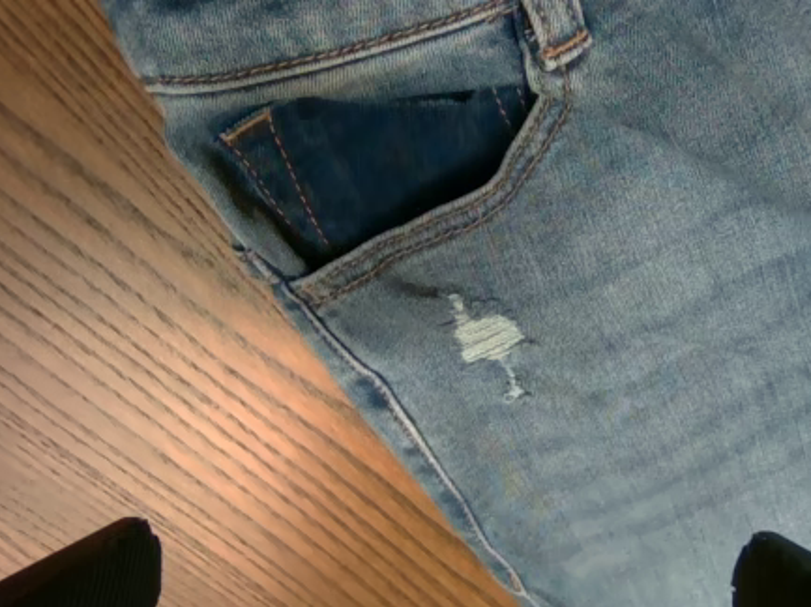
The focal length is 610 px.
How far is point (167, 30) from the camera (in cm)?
15.1
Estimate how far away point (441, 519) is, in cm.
22.6
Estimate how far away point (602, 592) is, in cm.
25.3
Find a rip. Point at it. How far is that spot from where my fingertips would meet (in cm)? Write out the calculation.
Where the fingertips would meet: at (445, 554), depth ≈ 9.5 cm
Rip: at (489, 336), depth ≈ 19.6 cm
Forward = object depth - fingertip depth = 19.6 - 9.5 = 10.1 cm
Right of the fingertips ≈ 1.3 cm
Down from the fingertips ≈ -3.5 cm
Distance = sqrt(forward^2 + right^2 + down^2) = sqrt(10.1^2 + 1.3^2 + (-3.5)^2) = 10.8 cm
